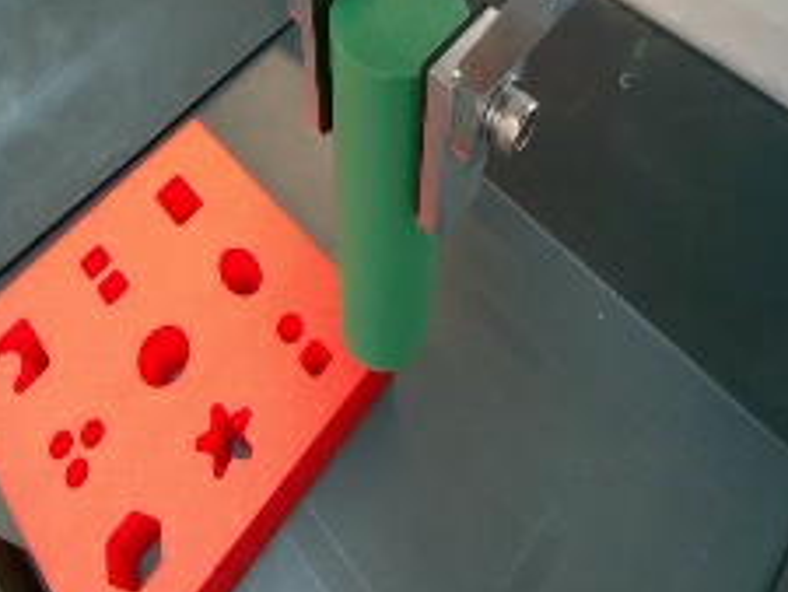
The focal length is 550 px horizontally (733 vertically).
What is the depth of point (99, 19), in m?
0.487
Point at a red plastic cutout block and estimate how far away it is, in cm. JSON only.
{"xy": [134, 394], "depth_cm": 35.8}
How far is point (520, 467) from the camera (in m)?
0.378
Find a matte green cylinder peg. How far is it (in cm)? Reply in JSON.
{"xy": [390, 166], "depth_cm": 13.4}
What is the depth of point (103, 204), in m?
0.423
